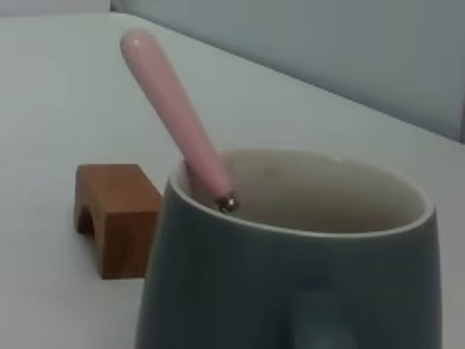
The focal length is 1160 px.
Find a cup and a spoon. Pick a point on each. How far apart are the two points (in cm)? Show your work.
Cup: at (288, 336), depth ≈ 31.4 cm
Spoon: at (172, 114), depth ≈ 36.2 cm
Offset in the image plane ≈ 6.4 cm
Depth offset = 36.2 - 31.4 = 4.8 cm
Distance = √(offset in the image plane² + depth offset²) = √(6.4² + 4.8²) = 8.0 cm
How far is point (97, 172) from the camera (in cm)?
53.0
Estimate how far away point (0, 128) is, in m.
0.687
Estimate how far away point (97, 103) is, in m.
0.758
